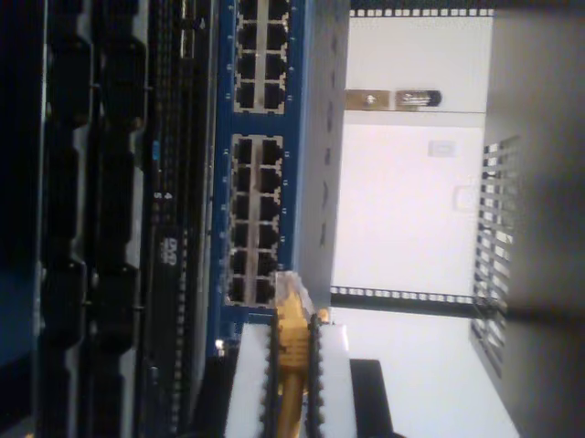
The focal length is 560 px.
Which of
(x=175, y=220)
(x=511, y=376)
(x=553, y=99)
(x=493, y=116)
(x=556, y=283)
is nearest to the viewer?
(x=175, y=220)

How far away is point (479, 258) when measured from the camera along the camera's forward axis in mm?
646

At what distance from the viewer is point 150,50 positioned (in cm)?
27.3

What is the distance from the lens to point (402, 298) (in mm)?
1017

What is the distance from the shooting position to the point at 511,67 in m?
0.53

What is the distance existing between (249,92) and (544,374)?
26.2 centimetres

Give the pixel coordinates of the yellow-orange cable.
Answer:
[291,366]

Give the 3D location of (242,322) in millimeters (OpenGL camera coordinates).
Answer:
(-29, -55, -287)

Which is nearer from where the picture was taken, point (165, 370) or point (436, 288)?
point (165, 370)

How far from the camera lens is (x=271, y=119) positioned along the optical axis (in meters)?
0.28

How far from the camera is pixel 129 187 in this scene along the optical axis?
0.28 metres

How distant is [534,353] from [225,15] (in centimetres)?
30.1

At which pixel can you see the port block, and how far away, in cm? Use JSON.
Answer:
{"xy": [257, 220], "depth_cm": 28.2}

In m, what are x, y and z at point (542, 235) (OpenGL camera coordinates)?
(0.168, -0.013, -0.386)

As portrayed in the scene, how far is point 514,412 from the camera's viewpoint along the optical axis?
436mm

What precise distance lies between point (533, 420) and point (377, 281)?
66.7 centimetres

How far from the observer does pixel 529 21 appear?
474 mm

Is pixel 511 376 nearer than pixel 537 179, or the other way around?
pixel 537 179

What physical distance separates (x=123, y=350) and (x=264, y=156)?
0.397 feet

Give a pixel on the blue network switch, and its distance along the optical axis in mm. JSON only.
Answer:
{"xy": [315, 137], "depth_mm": 320}
